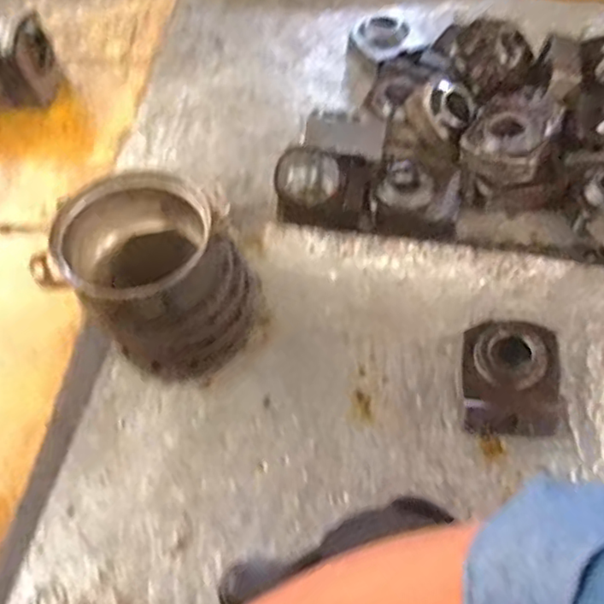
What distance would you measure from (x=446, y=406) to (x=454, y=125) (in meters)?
0.649

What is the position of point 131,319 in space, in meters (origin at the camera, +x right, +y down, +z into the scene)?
(-0.253, 0.027, 0.937)

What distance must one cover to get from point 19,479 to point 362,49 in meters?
1.296

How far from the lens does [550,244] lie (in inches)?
51.66

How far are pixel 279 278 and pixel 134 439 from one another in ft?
1.312

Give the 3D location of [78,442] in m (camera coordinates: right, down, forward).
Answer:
(-0.394, 0.249, 1.101)

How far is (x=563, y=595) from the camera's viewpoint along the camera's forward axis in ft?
0.954

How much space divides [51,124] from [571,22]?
1.487m

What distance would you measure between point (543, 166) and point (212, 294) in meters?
0.780

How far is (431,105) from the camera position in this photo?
1.349 meters

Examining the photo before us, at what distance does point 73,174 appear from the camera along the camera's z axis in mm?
1504

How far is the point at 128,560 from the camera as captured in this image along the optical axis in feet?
3.164

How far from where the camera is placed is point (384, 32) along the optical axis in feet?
5.410

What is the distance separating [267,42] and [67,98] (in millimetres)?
566

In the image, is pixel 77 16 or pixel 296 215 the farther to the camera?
pixel 77 16

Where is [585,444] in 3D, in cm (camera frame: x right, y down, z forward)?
(48.9, 24.6, 102.7)

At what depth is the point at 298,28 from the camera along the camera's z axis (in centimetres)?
181.0

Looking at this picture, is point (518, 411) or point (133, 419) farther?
point (133, 419)

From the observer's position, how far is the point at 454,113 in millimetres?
1423

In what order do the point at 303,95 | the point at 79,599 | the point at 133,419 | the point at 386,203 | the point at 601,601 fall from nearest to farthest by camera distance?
the point at 601,601
the point at 79,599
the point at 133,419
the point at 386,203
the point at 303,95

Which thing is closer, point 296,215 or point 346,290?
point 346,290

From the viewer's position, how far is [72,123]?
160.5cm

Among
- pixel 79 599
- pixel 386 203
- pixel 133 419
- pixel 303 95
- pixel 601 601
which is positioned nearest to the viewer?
pixel 601 601
